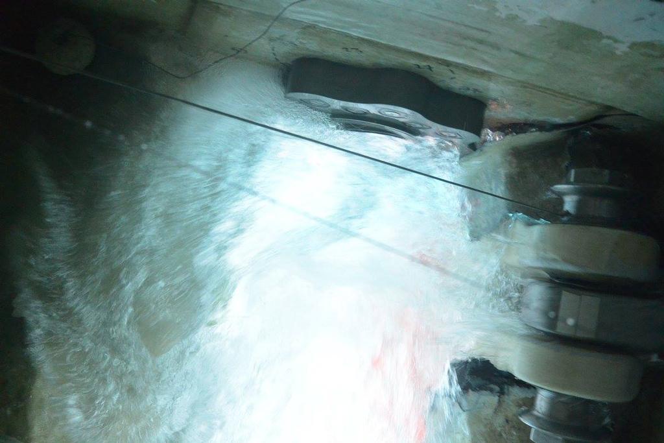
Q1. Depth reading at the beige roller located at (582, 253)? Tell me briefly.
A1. Maybe 34.2 inches.

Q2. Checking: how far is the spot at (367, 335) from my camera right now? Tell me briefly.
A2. The spot at (367, 335) sits about 45.6 inches away.

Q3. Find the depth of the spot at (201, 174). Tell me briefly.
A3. Looks like 43.9 inches.

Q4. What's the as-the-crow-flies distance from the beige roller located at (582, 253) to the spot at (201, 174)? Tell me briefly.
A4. About 23.7 inches.

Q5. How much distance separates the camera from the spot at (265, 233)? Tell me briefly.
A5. 45.6 inches.

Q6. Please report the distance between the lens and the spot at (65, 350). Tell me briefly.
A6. The spot at (65, 350) sits about 42.2 inches away.

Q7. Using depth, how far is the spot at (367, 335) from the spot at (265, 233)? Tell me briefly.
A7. Estimated: 9.7 inches.

